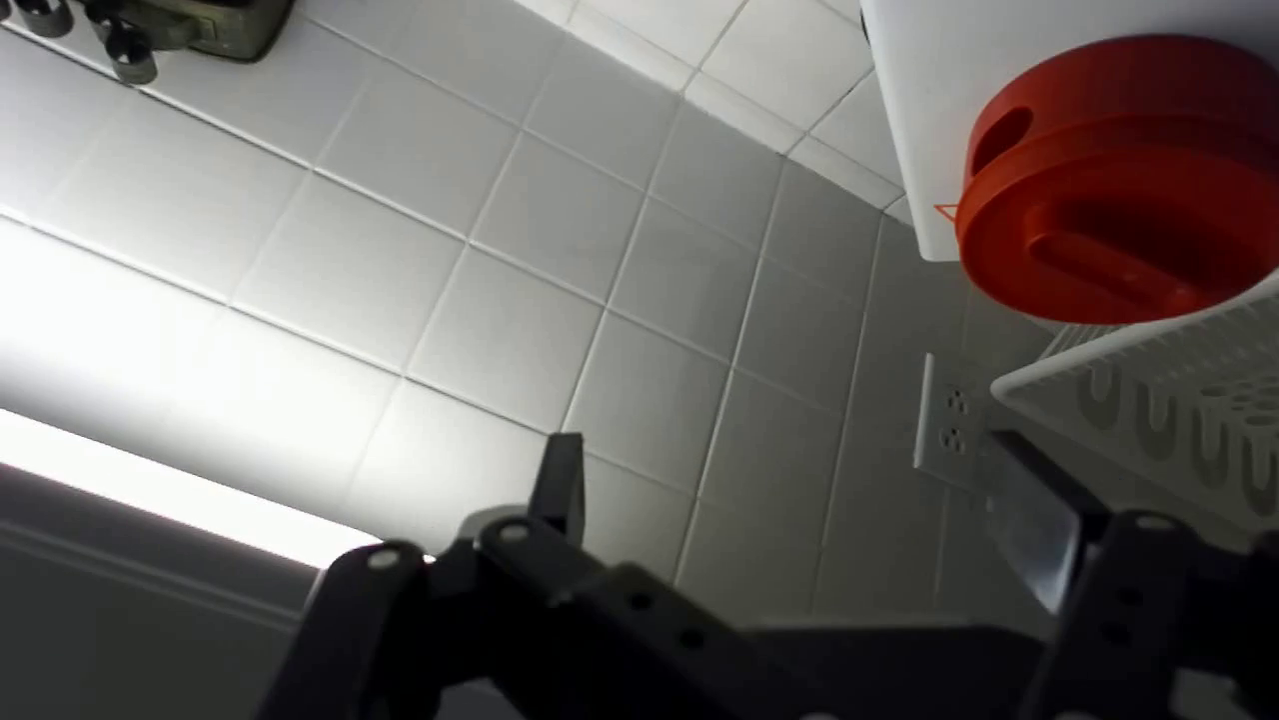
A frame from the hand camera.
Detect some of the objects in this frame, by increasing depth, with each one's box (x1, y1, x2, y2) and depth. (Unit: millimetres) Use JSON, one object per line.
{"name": "red plastic container", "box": [956, 36, 1279, 324], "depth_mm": 264}
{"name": "white board", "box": [861, 0, 1279, 261], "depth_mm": 315}
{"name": "white electrical outlet", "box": [913, 353, 993, 489], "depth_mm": 644}
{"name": "white plastic basket", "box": [992, 274, 1279, 533], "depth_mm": 739}

